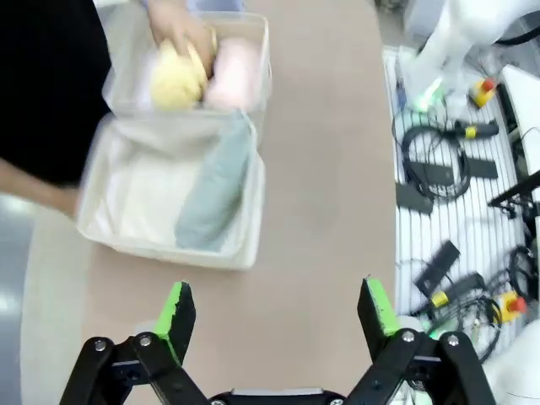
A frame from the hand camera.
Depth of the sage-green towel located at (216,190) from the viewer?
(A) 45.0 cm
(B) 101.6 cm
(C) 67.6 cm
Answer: A
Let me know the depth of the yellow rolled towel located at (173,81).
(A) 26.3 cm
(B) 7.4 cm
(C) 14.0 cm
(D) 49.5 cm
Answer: D
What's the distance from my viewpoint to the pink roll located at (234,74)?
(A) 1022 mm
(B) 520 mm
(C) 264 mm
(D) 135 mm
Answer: B
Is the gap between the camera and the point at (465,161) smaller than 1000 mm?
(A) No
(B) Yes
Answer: B
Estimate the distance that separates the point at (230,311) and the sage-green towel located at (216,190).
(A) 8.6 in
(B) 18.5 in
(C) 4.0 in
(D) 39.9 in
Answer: A
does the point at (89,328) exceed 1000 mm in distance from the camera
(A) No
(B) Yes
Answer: A
